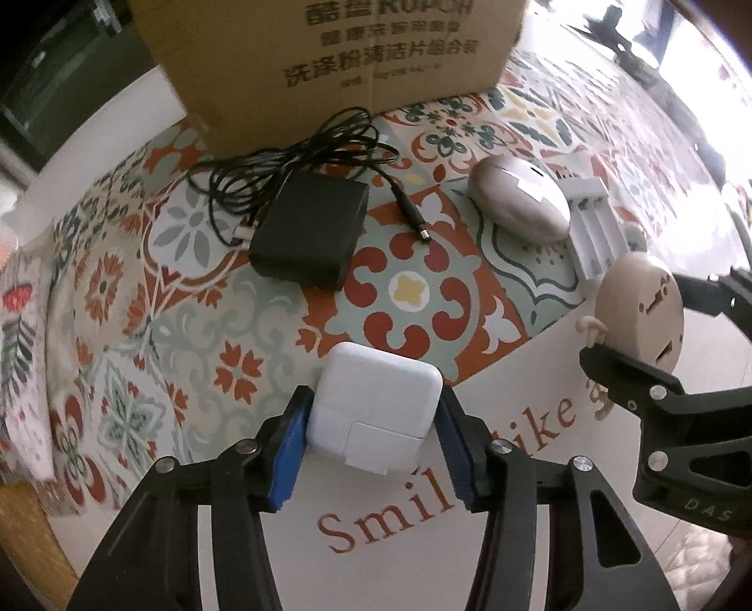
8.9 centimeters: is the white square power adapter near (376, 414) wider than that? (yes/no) no
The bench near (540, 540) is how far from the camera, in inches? Looks like 4.3 inches.
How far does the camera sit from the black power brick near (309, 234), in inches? Depth: 4.5 inches.
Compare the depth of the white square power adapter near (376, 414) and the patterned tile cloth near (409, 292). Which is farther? That's the patterned tile cloth.
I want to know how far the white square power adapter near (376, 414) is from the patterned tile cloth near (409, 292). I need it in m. Close to 0.064 meters.
